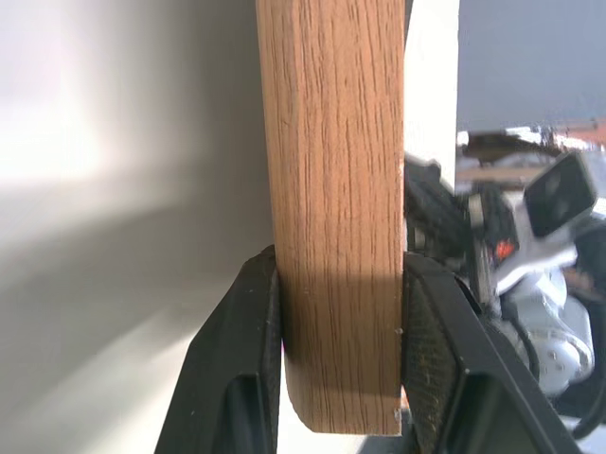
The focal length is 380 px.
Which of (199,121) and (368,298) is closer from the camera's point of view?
(368,298)

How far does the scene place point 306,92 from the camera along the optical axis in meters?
0.07

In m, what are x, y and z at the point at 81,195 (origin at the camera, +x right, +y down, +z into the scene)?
(-0.054, -0.008, 0.090)

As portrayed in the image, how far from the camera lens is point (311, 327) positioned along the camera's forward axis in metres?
0.08

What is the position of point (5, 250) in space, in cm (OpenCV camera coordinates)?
(-6.2, 0.5, 7.7)

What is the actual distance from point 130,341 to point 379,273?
7.4 cm

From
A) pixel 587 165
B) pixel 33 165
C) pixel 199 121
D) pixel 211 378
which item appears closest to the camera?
pixel 211 378

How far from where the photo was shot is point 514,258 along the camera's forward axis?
21.6 cm

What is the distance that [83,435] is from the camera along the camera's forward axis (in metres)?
0.09

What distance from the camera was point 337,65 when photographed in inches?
2.75

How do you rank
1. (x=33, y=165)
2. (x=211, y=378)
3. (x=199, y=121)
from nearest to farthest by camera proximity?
(x=211, y=378) < (x=33, y=165) < (x=199, y=121)

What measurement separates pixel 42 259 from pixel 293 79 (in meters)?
0.07

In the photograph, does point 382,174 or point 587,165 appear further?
point 587,165

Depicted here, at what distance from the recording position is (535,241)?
212 mm

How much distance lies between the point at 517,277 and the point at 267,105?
20.4 centimetres

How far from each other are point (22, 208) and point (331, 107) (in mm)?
69

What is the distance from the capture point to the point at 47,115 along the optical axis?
8.2cm

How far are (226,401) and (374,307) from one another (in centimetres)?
3.4

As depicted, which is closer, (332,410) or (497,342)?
(497,342)

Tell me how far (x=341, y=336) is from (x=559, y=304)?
0.24 m

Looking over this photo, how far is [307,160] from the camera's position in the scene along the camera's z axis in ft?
0.24

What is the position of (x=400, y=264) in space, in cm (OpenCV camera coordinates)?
(1.9, 0.7, 7.5)

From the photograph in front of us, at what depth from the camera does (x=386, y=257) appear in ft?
0.25
